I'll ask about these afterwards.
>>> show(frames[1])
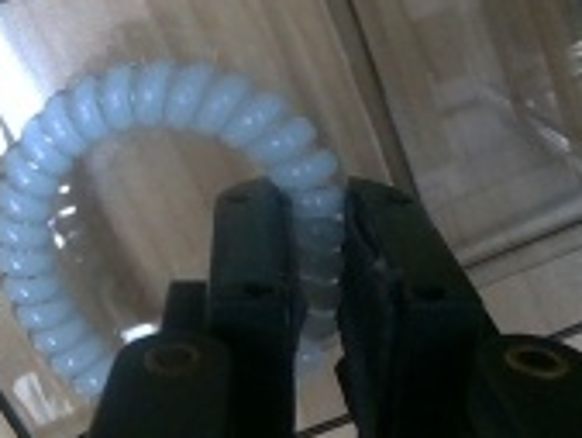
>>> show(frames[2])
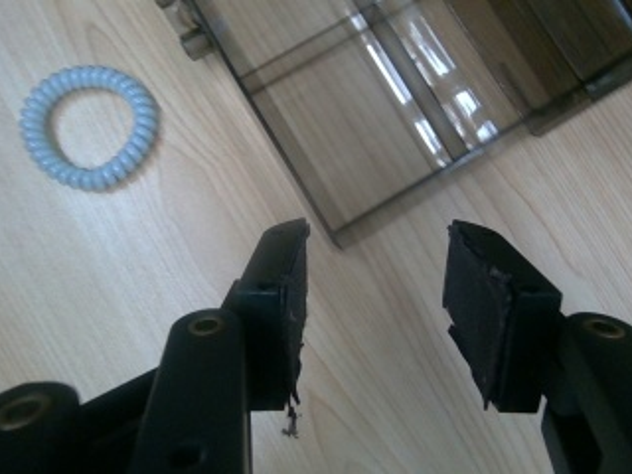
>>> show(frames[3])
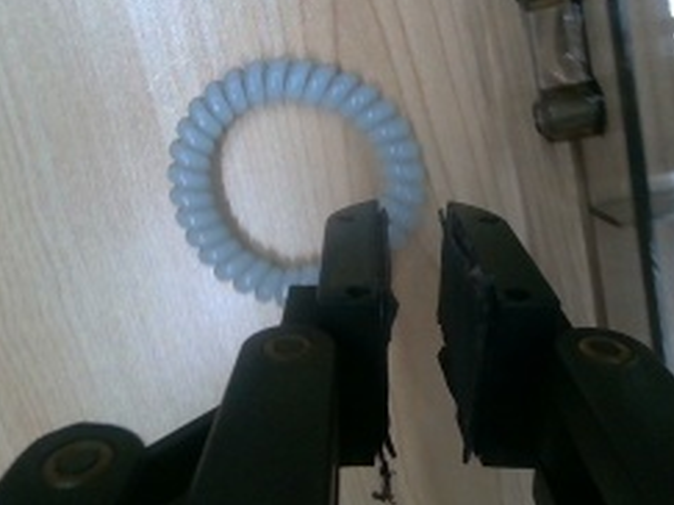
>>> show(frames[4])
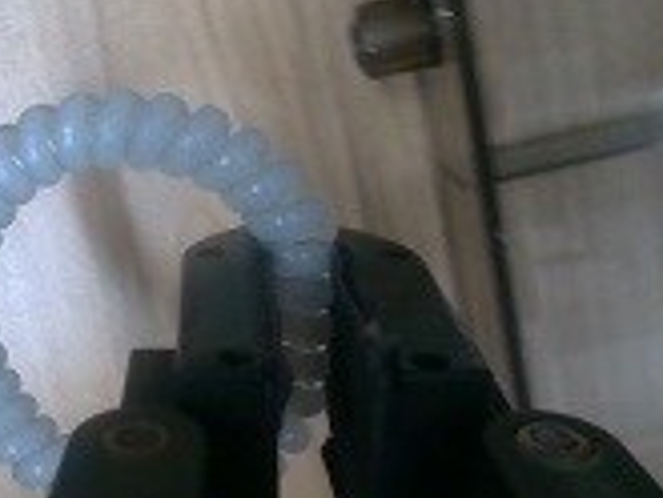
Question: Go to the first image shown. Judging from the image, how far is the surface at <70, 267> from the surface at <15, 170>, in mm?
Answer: 38 millimeters

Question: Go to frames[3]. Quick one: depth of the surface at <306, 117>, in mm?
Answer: 129 millimeters

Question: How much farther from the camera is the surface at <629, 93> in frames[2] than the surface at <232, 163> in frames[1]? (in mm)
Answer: 69 millimeters

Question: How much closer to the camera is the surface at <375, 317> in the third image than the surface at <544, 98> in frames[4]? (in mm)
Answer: 69 millimeters

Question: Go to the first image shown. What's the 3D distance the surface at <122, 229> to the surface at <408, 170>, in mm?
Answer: 50 millimeters

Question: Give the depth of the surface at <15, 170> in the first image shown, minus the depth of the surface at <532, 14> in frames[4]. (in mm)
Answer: -51 millimeters

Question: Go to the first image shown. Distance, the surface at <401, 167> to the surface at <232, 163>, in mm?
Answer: 29 millimeters

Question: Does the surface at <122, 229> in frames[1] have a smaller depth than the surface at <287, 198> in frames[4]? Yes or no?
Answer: no

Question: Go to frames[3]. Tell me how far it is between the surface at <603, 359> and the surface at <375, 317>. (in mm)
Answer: 27 millimeters

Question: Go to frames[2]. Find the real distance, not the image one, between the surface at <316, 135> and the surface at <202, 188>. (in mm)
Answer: 54 millimeters

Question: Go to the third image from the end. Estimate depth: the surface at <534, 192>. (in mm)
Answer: 189 millimeters

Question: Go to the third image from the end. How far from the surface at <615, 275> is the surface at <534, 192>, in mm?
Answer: 53 millimeters

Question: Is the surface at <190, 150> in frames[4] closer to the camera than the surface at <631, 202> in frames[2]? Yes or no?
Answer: yes

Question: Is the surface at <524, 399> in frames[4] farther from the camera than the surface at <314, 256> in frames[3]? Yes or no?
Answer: yes

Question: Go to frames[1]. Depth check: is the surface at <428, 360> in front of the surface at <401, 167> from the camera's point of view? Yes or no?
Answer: yes

